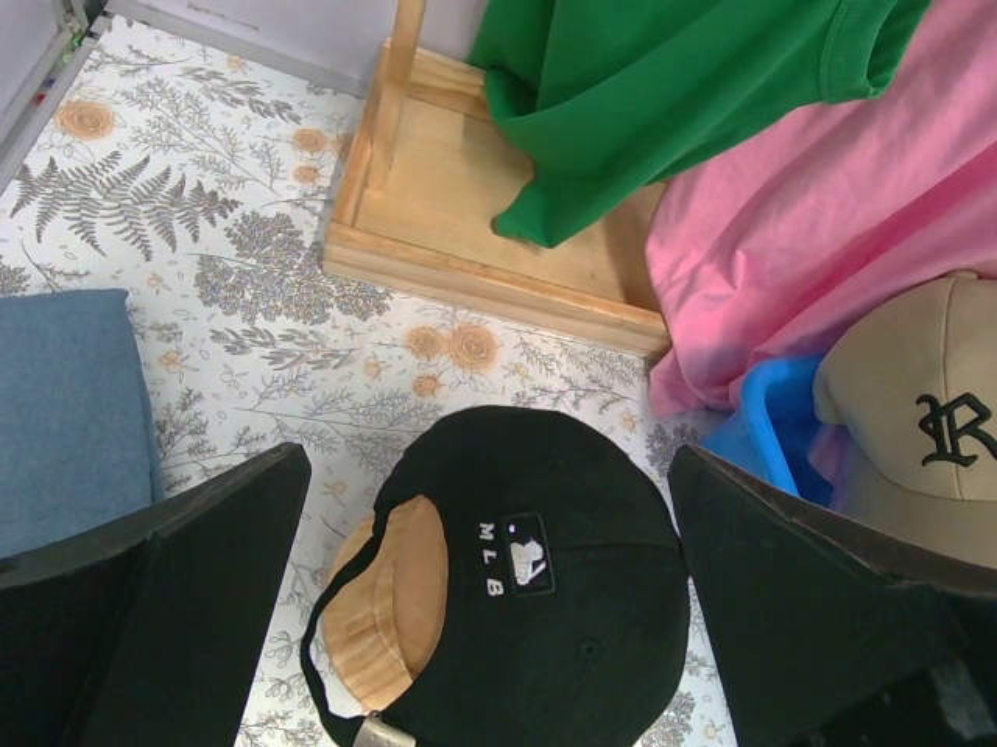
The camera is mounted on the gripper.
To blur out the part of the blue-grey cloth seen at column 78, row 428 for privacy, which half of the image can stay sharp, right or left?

Right.

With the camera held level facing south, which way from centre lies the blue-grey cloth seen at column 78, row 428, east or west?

East.

